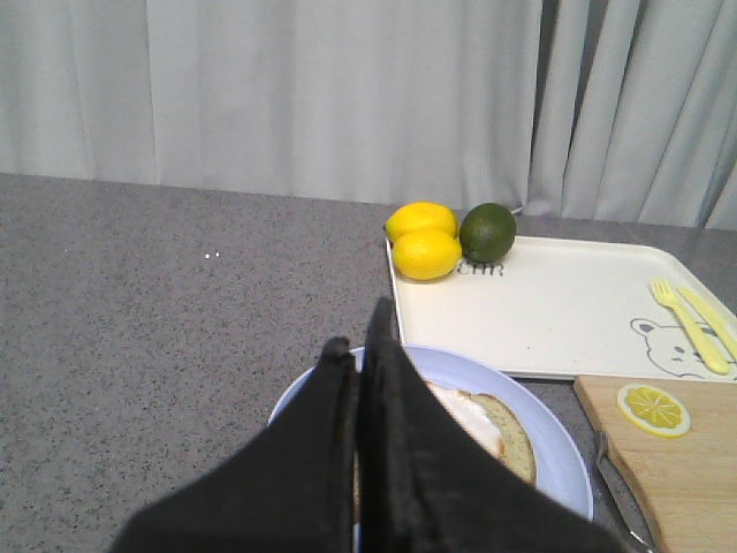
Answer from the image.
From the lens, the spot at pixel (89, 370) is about 0.47 meters away.
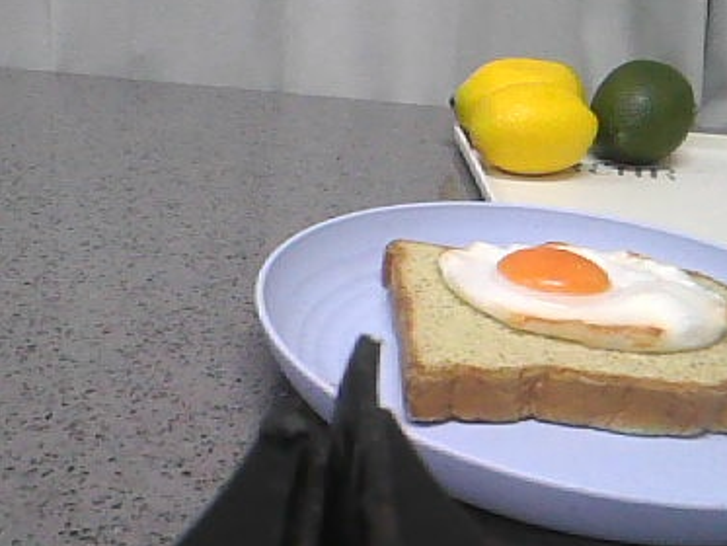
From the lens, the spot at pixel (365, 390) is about 0.12 meters away.
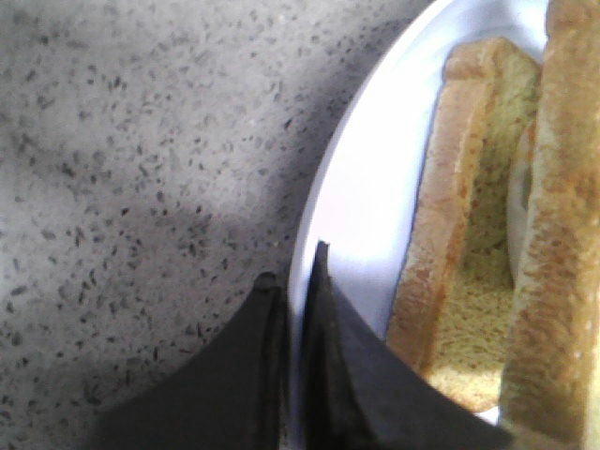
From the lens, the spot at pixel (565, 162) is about 0.11 meters away.
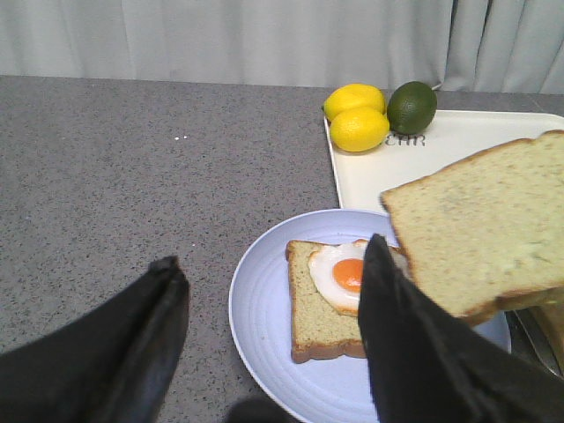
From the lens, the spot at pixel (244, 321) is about 0.35 meters away.
